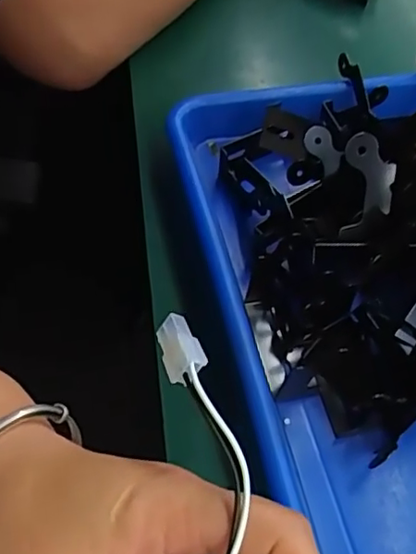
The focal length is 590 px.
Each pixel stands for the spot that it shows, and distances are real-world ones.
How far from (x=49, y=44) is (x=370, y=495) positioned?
0.351m

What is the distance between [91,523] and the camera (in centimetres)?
17.7

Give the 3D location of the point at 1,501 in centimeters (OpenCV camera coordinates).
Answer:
(-6.5, 7.1, 19.1)

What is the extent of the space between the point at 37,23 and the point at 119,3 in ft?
0.186

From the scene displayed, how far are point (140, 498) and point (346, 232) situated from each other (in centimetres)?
16.4

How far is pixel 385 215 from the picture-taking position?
0.923 ft

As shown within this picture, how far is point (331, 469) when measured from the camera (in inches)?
11.05

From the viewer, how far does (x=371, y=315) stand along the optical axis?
299mm

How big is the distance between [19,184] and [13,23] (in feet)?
0.904

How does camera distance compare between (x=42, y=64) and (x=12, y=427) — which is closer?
(x=12, y=427)

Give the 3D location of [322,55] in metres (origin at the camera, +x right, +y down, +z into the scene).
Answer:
(0.102, -0.198, 0.519)

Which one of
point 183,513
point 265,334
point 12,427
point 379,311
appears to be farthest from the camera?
point 265,334

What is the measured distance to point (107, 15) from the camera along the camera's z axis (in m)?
0.390

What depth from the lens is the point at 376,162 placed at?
27.0 centimetres

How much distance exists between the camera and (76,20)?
15.40 inches

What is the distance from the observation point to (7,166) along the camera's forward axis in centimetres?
63.6

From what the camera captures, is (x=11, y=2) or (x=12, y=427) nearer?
(x=12, y=427)

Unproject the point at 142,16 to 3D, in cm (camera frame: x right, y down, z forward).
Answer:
(-4.6, -18.5, 41.7)

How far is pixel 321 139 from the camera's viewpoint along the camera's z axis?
12.97 inches

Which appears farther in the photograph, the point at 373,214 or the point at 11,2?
the point at 11,2

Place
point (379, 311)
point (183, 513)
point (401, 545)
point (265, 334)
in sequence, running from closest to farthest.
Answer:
point (183, 513) → point (401, 545) → point (379, 311) → point (265, 334)

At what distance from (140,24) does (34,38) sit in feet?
0.240

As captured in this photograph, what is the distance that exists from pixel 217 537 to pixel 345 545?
116 millimetres
